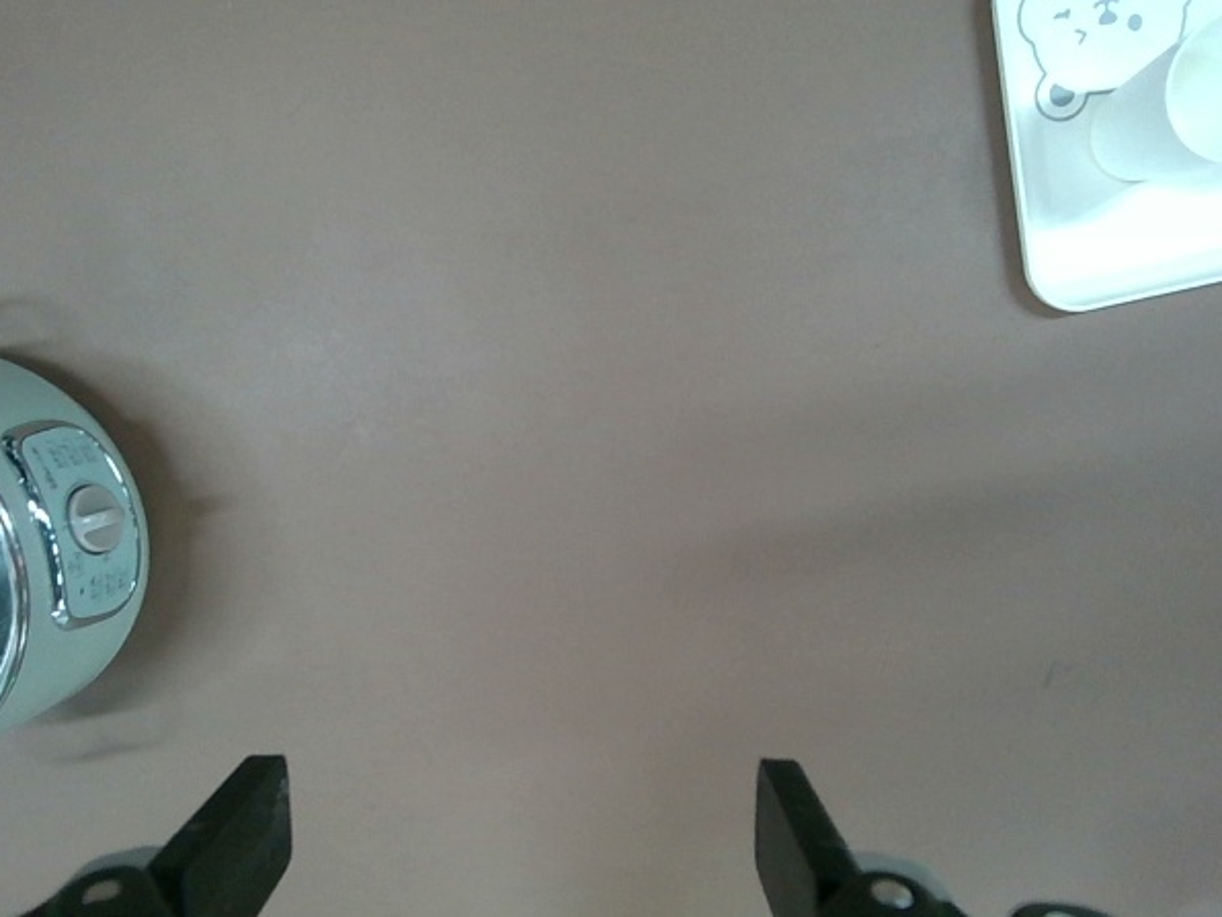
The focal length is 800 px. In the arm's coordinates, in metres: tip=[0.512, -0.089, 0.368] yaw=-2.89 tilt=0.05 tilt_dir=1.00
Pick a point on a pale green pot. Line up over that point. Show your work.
Pale green pot: pixel (11, 552)
Spot straight below the gripper: (578, 524)
Offset right in the image ≈ -0.292 m
Offset up in the image ≈ 0.011 m, after correcting for the viewing angle (in raw pixels, the point is below the landing spot)
Image right, in the arm's axes = (cos(yaw), sin(yaw)) = (cos(-2.89), sin(-2.89)) = (-0.969, -0.249)
Image up, in the arm's axes = (-sin(yaw), cos(yaw)) = (0.249, -0.969)
Move = offset right × image right + offset up × image up = -0.292 × (-0.969, -0.249) + 0.011 × (0.249, -0.969) = (0.286, 0.062) m
New position = tip + move = (0.512, -0.089) + (0.286, 0.062) = (0.798, -0.027) m
Length of the move = √(0.286² + 0.062²) = 0.293 m
Lined up before moving (within 0.02 m)? 0.293 ≥ 0.02, so no
